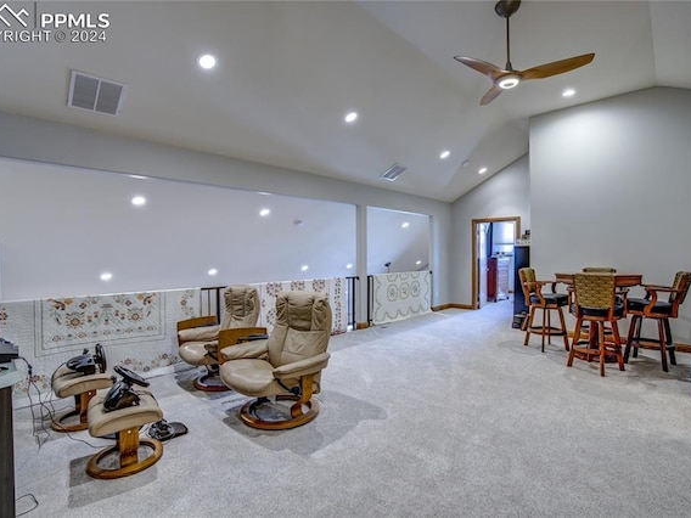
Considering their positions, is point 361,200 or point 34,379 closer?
point 34,379

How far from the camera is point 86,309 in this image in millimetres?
3768

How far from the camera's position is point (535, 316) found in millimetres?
6222

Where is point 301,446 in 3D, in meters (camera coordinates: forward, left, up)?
(2.61, 0.33, -1.39)

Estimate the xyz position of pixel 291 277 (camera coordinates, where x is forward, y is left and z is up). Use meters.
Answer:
(8.07, 1.24, -0.43)

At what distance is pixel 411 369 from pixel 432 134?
3758mm

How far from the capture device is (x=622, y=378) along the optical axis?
154 inches

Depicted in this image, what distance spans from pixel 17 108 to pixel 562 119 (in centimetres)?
715

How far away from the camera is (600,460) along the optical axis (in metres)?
2.38

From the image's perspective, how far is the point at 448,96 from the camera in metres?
5.07

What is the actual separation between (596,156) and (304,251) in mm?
5487

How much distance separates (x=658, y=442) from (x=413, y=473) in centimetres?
191

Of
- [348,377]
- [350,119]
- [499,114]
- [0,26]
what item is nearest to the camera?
[0,26]

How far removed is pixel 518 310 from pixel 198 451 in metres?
6.01

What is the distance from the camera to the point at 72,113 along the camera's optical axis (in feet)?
11.1

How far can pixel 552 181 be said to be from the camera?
5.97 m

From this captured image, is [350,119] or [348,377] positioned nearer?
[348,377]

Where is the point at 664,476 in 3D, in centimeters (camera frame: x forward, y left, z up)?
(220, -200, -136)

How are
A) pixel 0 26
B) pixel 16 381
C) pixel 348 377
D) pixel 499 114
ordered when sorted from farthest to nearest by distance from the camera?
pixel 499 114 → pixel 348 377 → pixel 0 26 → pixel 16 381

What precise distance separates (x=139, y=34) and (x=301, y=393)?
326 centimetres

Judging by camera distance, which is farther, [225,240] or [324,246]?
[324,246]

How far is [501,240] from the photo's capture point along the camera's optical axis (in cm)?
1169

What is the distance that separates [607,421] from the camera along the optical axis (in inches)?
115
